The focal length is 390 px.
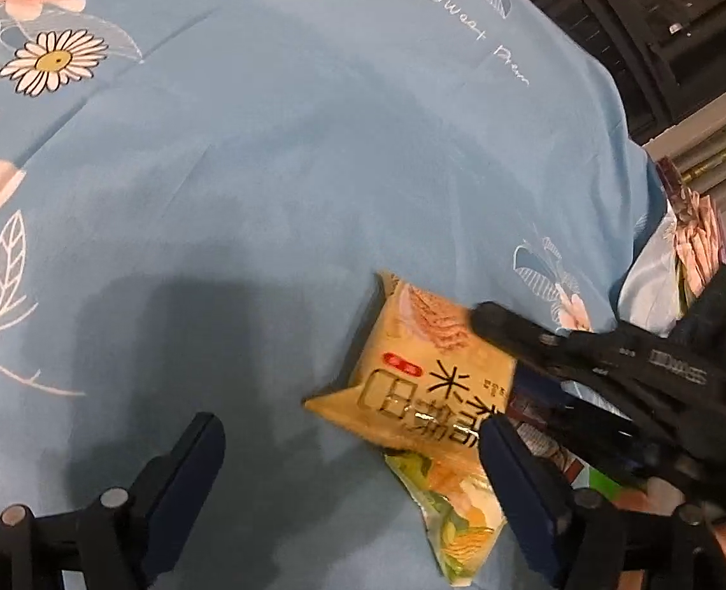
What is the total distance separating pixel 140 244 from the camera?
0.134 meters

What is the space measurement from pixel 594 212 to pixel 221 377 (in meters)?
0.602

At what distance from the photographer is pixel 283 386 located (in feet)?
0.487

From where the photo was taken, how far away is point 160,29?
0.628 ft

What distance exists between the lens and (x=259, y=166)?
0.194 metres

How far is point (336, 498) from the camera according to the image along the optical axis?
0.139m

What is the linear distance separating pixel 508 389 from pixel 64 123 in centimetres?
24.4

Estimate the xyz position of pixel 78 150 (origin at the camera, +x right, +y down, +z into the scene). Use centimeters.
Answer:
(-12.3, -6.5, 12.8)

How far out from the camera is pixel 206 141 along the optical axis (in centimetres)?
17.7

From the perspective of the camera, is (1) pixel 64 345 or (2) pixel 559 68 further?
(2) pixel 559 68

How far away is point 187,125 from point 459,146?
0.311 metres

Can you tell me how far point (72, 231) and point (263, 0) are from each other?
1.058ft

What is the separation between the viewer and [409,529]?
151 mm

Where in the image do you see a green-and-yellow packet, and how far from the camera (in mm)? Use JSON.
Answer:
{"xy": [457, 518], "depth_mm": 147}

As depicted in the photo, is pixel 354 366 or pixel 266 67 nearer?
pixel 354 366

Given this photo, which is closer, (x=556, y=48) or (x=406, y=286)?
(x=406, y=286)

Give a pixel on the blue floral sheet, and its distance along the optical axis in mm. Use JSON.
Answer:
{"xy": [260, 155], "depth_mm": 198}

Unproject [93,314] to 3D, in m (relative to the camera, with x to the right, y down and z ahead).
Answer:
(-0.093, 0.005, 0.112)

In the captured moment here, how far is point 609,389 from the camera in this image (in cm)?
12.9
